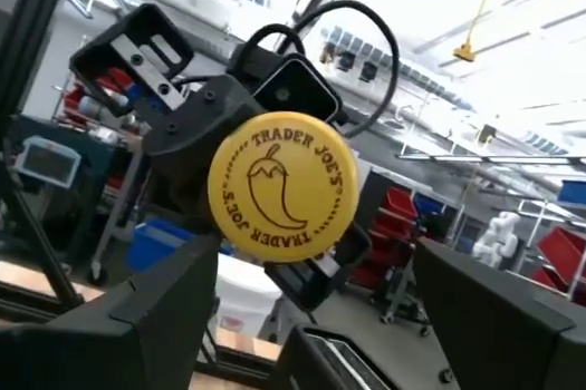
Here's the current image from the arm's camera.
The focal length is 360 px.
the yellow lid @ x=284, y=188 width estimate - 5 centimeters.
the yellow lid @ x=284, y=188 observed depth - 11 centimeters.
